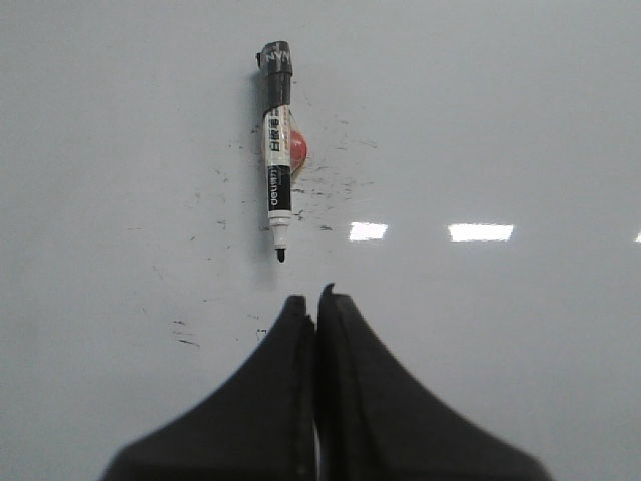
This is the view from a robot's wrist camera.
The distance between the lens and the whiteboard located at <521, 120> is 333 mm.
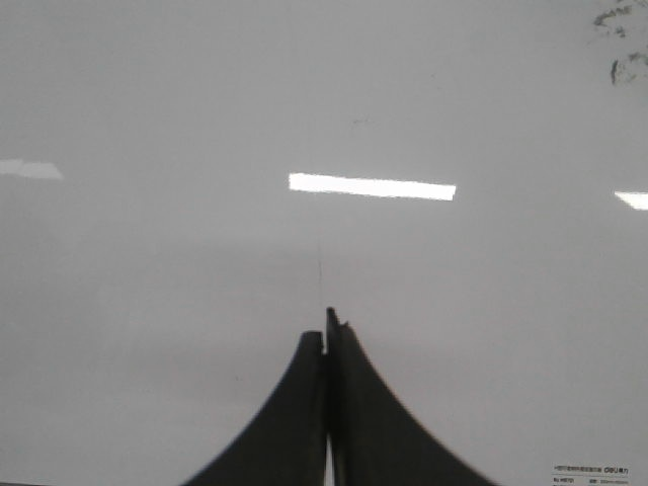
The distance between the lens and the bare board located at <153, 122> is 316 mm.
